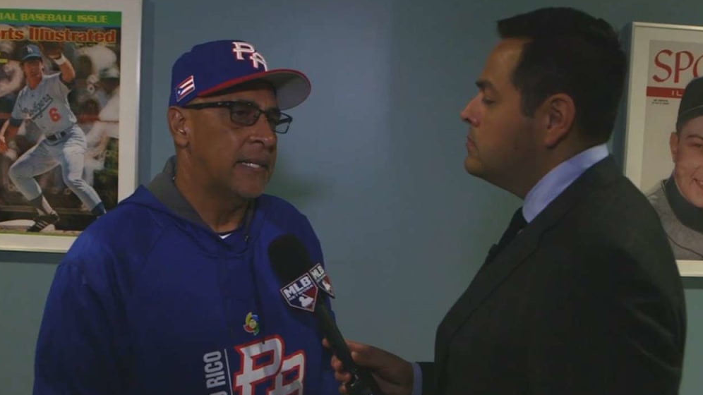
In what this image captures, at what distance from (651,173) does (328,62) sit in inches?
39.1

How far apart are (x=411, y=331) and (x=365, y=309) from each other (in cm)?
16

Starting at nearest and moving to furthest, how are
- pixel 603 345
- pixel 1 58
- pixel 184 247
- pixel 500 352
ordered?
pixel 603 345 → pixel 500 352 → pixel 184 247 → pixel 1 58

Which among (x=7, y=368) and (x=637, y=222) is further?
(x=7, y=368)

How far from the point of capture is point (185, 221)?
0.97 metres

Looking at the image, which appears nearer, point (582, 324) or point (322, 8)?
point (582, 324)

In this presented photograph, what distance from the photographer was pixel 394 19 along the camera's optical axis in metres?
1.42

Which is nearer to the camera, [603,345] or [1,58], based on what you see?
[603,345]

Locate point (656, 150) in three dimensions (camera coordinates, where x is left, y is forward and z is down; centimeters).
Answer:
(-89, 144, -14)

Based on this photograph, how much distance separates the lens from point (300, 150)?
144 cm

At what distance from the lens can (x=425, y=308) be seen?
4.89 ft

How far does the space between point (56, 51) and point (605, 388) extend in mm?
1506

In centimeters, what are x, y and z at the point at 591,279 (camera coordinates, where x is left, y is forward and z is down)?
(-29, 59, 10)

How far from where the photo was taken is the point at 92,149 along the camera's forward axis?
55.2 inches

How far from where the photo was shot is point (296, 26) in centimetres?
141

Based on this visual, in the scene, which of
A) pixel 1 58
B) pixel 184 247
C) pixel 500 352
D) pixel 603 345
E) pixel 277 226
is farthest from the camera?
pixel 1 58

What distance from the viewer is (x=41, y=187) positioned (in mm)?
1420

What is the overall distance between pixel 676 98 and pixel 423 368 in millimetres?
1089

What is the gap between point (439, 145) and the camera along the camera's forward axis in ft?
4.76

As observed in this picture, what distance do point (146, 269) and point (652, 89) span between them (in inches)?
55.8

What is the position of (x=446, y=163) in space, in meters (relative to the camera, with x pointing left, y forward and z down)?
(-0.28, 1.46, -0.10)

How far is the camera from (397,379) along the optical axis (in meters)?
1.01

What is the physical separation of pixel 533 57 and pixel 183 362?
2.58ft
